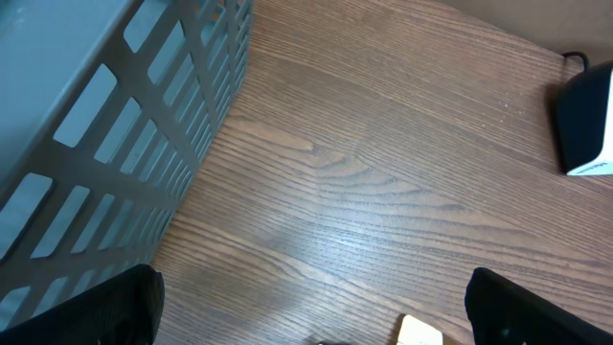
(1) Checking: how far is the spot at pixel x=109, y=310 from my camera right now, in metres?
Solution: I'd estimate 0.073 metres.
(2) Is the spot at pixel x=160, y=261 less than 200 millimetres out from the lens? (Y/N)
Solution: N
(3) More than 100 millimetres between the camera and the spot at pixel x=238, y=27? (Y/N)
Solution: Y
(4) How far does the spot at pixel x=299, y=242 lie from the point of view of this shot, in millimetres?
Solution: The camera is 322 millimetres from the spot at pixel x=299, y=242.
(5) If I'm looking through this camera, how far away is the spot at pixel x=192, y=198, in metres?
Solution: Maybe 0.316 metres.
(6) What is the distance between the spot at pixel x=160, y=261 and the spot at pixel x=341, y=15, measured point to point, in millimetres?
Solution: 349 millimetres
